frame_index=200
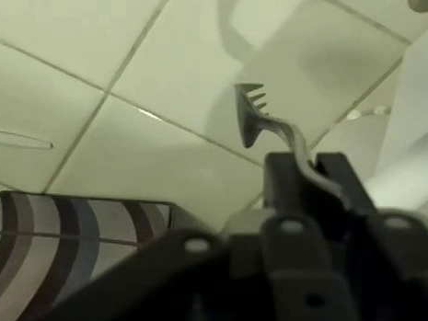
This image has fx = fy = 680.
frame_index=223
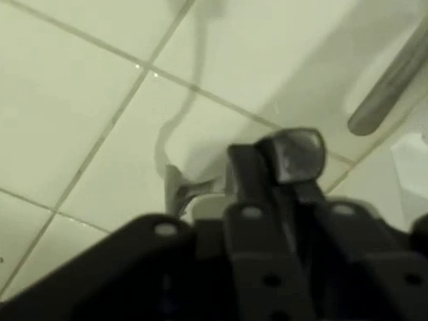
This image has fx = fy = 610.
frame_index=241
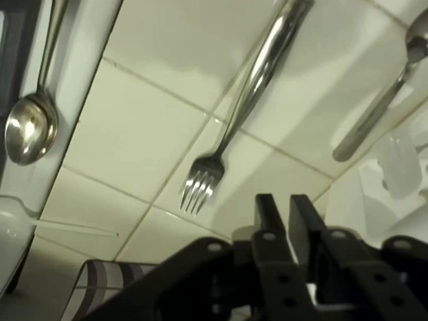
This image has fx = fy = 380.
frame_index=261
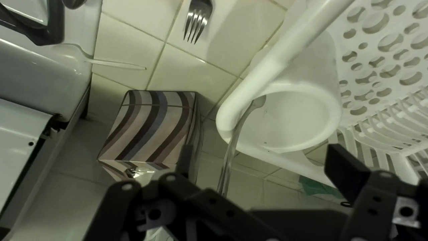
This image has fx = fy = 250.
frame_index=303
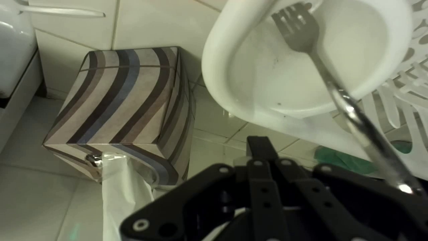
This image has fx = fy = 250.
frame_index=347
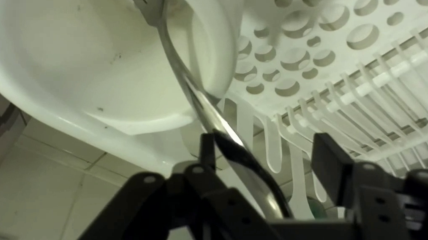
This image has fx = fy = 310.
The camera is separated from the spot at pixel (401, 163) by 369 mm.
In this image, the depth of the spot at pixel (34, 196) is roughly 374 mm.
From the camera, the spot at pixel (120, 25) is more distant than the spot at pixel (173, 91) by 29 mm.
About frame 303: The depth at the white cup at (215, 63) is 153 mm.
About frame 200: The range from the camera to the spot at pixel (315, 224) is 131 mm.
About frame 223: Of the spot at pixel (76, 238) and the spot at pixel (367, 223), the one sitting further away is the spot at pixel (76, 238).
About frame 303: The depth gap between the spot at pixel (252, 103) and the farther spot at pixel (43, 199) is 127 mm.
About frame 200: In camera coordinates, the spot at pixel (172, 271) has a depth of 113 mm.
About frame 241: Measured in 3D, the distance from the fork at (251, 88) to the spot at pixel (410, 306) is 186 mm.
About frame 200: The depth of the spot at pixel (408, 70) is 308 mm.
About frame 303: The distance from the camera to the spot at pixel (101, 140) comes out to 221 mm.
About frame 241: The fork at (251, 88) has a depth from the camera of 252 mm.
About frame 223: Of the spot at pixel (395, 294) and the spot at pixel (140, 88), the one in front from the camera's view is the spot at pixel (395, 294).
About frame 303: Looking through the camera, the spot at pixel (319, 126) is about 214 mm away.
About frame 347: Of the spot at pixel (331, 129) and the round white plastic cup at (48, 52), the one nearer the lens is the round white plastic cup at (48, 52).
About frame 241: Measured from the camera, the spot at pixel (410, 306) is 85 mm away.
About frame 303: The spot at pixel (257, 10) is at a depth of 120 mm.
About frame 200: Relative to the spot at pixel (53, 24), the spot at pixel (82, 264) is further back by 55 mm.
